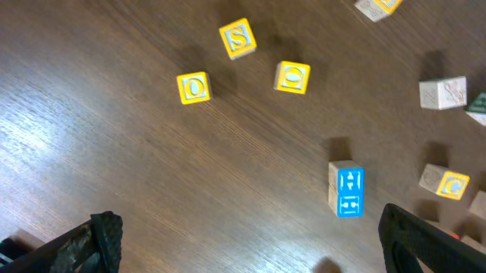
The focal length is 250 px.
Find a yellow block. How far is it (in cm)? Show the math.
Pixel: (193, 83)
Endpoints: (179, 90), (209, 85)
Span in the image = √((209 − 179)² + (90 − 85)²) = 30 px
Physical span ≈ 3.2 cm
Distance = focal length × physical span / span in the image = 250 × 3.2 / 30 = 26.7 cm
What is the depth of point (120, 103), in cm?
29.5
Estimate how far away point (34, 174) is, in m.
0.313
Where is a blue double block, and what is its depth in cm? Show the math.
Pixel: (350, 184)
Endpoints: (338, 192), (363, 192)
Span in the image = 363 − 338 = 25 px
Physical span ≈ 3.0 cm
Distance = focal length × physical span / span in the image = 250 × 3.0 / 25 = 30.0 cm
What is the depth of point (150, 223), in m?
0.327
